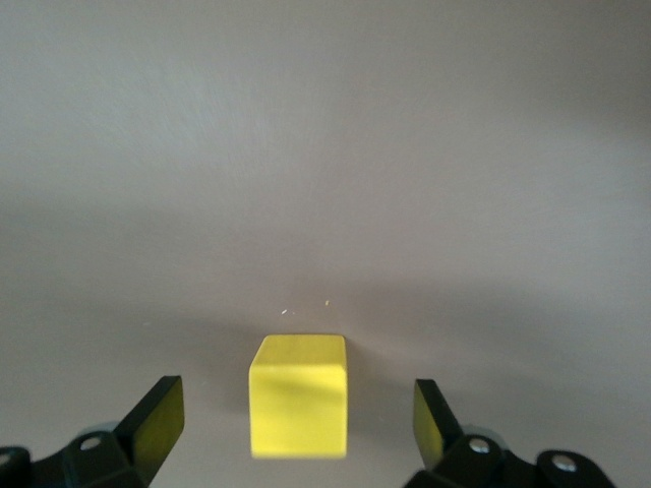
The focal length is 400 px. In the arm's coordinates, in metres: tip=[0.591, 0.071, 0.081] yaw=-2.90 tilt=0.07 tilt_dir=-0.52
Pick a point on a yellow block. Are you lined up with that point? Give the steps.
Yellow block: at (299, 395)
Where the gripper would land: (312, 348)
Offset right in the picture ≈ -0.006 m
Offset up in the picture ≈ -0.019 m
Picture right, in the arm's axes = (cos(yaw), sin(yaw)) = (cos(-2.90), sin(-2.90)) = (-0.971, -0.239)
Picture up, in the arm's axes = (-sin(yaw), cos(yaw)) = (0.239, -0.971)
Move = offset right × picture right + offset up × picture up = -0.006 × (-0.971, -0.239) + (-0.019) × (0.239, -0.971) = (0.001, 0.020) m
New position = tip + move = (0.591, 0.071) + (0.001, 0.020) = (0.592, 0.091) m
Distance to move = √(0.001² + 0.020²) = 0.02002 m
Lined up (within 0.02 m)? 0.02002 ≥ 0.02, so no
